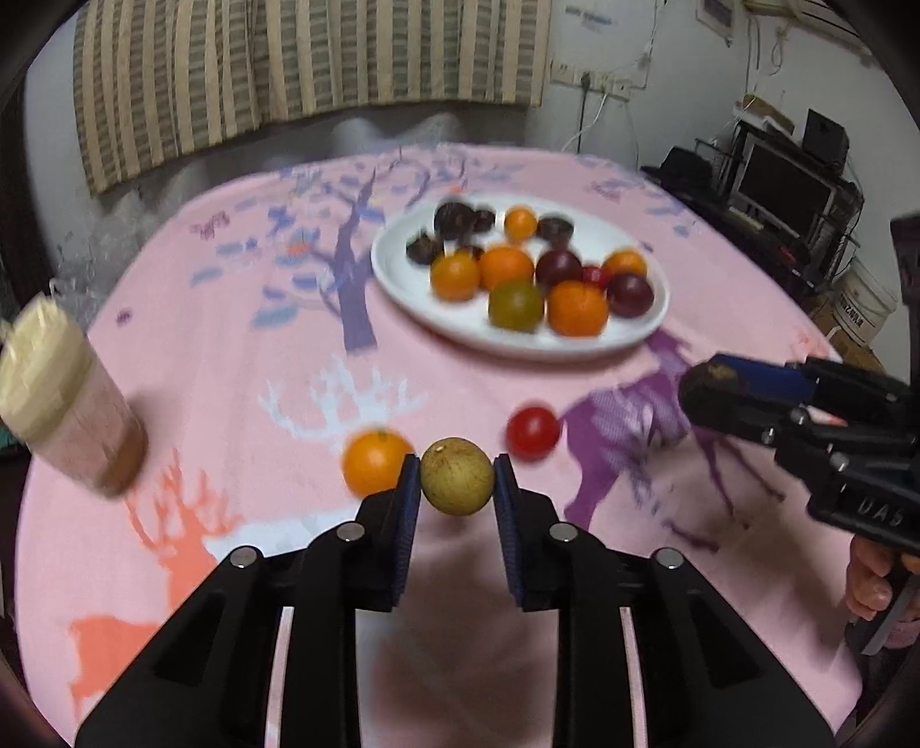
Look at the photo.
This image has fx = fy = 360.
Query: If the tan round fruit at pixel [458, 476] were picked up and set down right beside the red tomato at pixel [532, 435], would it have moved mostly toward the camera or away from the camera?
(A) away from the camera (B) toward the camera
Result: (A)
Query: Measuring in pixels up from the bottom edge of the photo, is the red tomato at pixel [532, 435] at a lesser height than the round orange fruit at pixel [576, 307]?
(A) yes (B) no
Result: (A)
